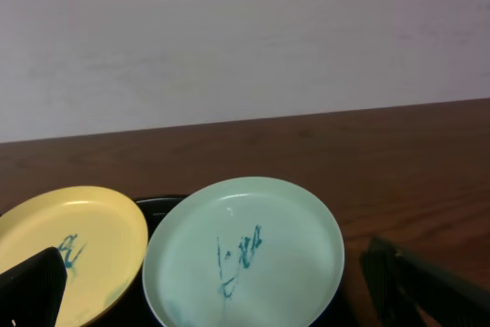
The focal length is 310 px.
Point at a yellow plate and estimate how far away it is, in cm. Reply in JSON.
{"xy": [82, 219], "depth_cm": 35.4}
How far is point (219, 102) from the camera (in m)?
0.595
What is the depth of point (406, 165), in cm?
41.5
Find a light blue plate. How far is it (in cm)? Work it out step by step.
Pixel: (244, 260)
Opposite edges: (146, 251), (343, 251)
Size in the image = 343 − 146 = 197 px
Physical size ≈ 17.7 cm
Distance from the camera = focal length × physical size ÷ size in the image = 310 × 17.7 ÷ 197 = 27.9 cm
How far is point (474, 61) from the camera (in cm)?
53.8
